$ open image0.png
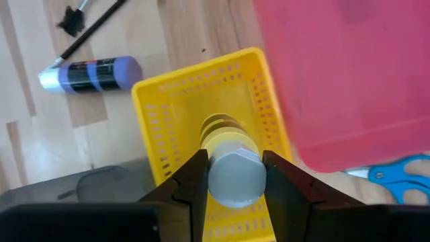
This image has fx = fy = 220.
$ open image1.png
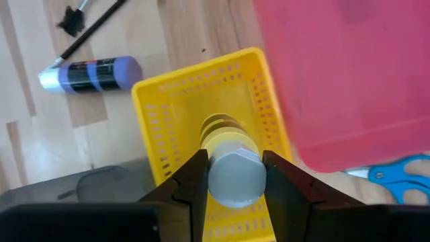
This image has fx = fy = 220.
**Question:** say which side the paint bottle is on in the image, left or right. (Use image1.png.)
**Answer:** left

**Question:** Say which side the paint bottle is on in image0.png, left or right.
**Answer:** left

